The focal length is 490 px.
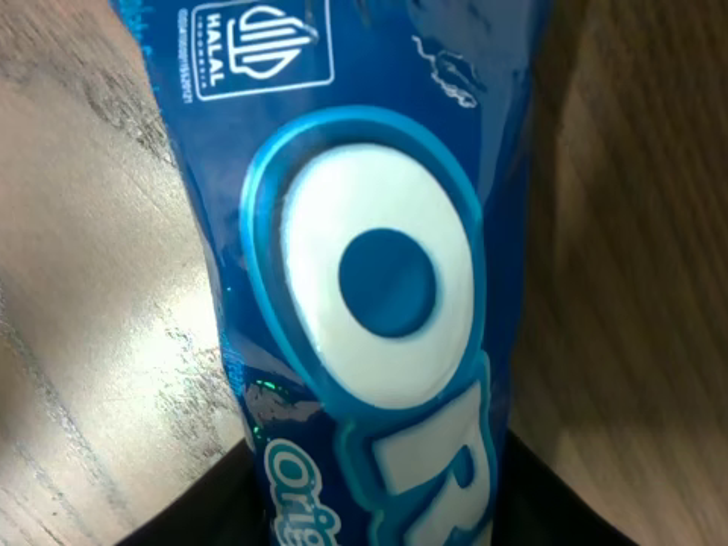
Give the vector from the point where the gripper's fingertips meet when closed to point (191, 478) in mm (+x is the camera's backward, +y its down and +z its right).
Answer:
(-22, 15, -42)

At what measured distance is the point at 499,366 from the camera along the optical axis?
0.220ft

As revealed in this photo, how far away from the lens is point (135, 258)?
99mm

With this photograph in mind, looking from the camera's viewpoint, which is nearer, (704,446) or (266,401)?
(266,401)

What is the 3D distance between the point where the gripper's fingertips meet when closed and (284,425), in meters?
0.037

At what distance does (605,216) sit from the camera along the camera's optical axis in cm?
8.6

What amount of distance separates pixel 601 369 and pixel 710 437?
0.029 metres

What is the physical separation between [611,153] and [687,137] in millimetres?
12

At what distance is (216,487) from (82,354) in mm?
57

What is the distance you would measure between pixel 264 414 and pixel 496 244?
0.036 metres

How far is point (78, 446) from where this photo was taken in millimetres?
117

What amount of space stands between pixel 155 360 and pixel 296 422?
0.186ft

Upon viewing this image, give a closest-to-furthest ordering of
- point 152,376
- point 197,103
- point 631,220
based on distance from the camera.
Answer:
1. point 197,103
2. point 631,220
3. point 152,376

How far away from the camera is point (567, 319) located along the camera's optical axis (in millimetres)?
94

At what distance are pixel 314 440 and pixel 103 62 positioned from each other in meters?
0.074

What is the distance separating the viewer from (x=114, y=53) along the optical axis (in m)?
0.086

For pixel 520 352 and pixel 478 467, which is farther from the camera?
pixel 520 352

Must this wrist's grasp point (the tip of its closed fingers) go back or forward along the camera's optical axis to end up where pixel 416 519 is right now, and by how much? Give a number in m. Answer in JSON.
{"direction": "back", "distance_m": 0.029}

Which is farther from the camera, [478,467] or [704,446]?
[704,446]

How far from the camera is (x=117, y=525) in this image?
125 mm

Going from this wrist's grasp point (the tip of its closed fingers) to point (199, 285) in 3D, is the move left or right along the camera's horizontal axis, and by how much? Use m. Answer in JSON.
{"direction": "left", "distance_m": 0.035}

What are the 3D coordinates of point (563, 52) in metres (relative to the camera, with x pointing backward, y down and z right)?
(-0.078, -0.036, 0.032)

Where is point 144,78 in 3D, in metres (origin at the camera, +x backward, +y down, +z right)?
(-0.087, -0.034, -0.038)

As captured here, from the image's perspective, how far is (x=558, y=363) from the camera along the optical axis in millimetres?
97

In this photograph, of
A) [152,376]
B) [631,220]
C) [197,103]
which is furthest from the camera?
[152,376]

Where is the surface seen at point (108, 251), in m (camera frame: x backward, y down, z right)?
(-0.099, -0.004, -0.051)

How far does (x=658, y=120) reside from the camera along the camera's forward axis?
80 millimetres
